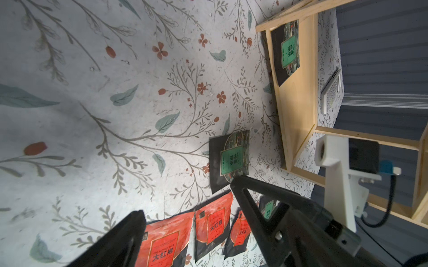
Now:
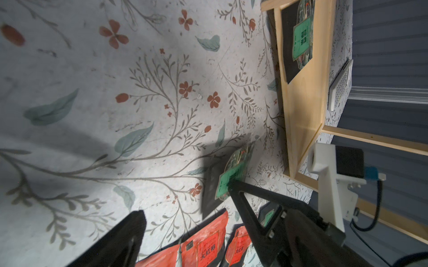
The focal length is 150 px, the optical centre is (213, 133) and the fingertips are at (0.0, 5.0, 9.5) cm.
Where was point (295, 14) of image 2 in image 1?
[281, 33]
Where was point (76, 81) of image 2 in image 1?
[137, 79]
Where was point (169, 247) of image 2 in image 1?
[187, 212]
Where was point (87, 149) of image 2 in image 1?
[139, 124]
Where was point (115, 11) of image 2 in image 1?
[161, 36]
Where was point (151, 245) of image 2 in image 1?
[174, 207]
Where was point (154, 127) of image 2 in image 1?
[180, 113]
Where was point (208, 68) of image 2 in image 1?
[217, 73]
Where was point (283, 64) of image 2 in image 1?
[274, 71]
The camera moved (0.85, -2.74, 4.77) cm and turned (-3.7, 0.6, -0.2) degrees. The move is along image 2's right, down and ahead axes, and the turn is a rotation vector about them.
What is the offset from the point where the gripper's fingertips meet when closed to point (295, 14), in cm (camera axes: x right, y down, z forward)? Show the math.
Same point in image 1: (281, 33)
Lens distortion: small, but non-square pixels can throw off triangulation
Depth by eye ≈ 17.6 cm
Right of the camera ≈ 9.6 cm
Down from the camera ≈ -13.1 cm
Offset = (right, down, depth) - fingertips = (9.6, -13.1, 17.6) - (0.0, 5.0, 9.5) = (9.6, -18.1, 8.1) cm
Between the fingers? no
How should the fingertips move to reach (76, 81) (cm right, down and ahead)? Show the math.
Same point in image 1: (137, 79)
Lens distortion: small
Without the rotation = (137, 79) rotated by (3.7, -0.6, 0.2) degrees = (133, 67)
Shift in x = 133 - 76 = 57 px
Pixels from centre = 133 - 213 = -80 px
Depth = (focal length * move right - pixels from centre * move ahead) / shift = (150 * 0.85 - (-80) * 4.77) / 57 = (127.5 - (-381.6)) / 57 = 509.1 / 57 = 8.9 cm
Right of the camera ≈ -8.2 cm
Down from the camera ≈ -2.9 cm
Offset = (right, down, depth) - fingertips = (-8.2, -2.9, 8.9) - (0.0, 5.0, 9.5) = (-8.2, -7.9, -0.6) cm
Between the fingers? no
